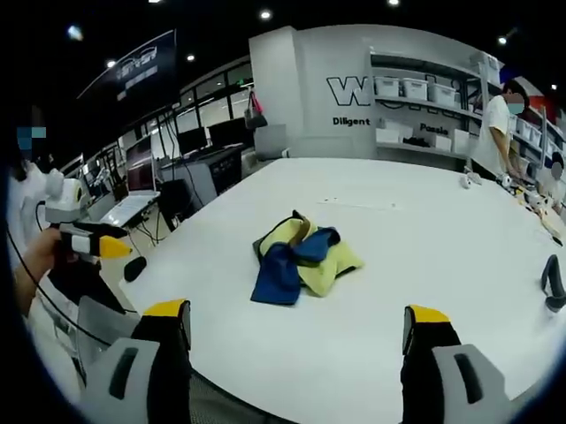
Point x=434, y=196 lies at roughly 58 cm from the camera.
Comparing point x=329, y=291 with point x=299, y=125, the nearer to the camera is point x=329, y=291.
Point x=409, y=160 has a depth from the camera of 215 cm.
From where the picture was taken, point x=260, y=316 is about 29 cm away.
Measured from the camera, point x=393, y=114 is 205 cm away.
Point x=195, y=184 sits 218 cm from the camera.
